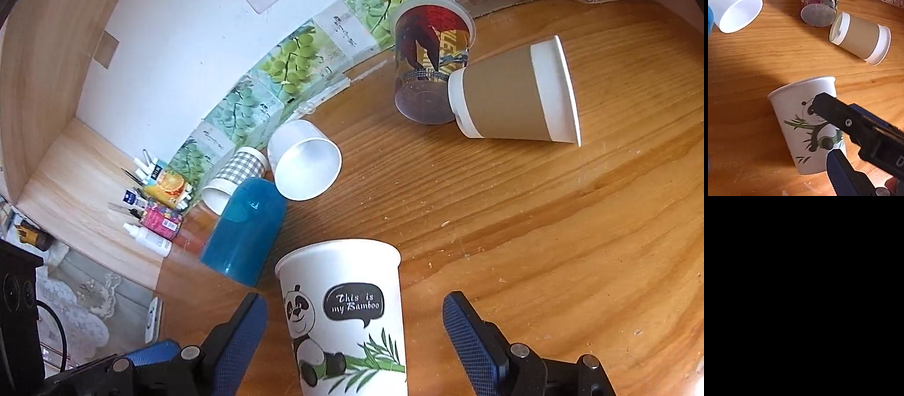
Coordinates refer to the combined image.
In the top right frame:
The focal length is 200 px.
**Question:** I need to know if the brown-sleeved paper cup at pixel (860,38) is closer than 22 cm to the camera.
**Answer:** No.

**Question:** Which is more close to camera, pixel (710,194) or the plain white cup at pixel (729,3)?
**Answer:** Pixel (710,194).

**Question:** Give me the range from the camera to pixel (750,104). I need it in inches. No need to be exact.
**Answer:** 9 in.

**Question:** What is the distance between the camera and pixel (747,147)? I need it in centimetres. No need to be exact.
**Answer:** 20 cm.

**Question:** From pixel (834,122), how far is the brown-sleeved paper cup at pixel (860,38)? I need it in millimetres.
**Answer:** 186 mm.

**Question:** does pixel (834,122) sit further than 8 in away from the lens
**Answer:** No.

